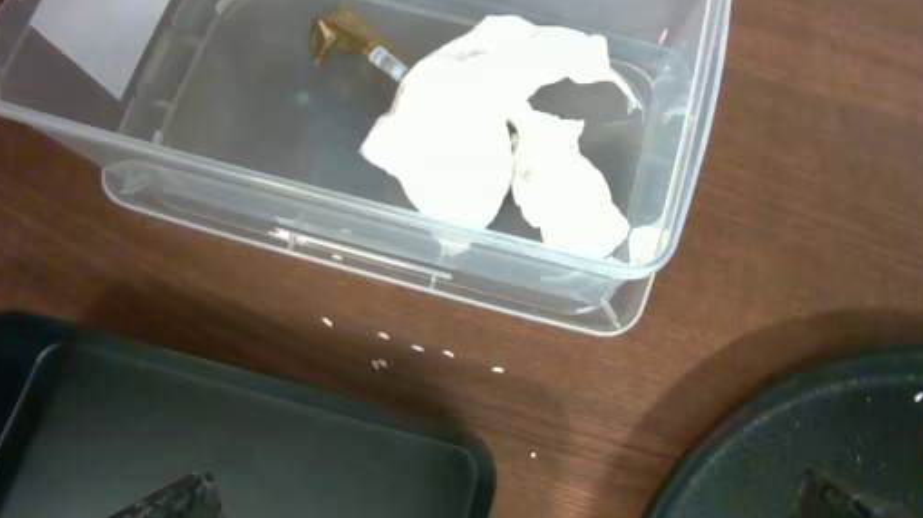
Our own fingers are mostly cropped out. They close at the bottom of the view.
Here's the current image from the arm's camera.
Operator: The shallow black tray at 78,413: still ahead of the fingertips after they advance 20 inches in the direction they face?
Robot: No.
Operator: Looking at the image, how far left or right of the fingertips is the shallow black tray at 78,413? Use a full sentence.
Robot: Measured left/right from the fingertips, the shallow black tray at 78,413 sits 0.235 metres to the left.
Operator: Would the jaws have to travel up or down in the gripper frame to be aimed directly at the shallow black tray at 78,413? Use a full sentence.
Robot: To aim directly at the shallow black tray at 78,413, the end effector must shift, in its own frame, down.
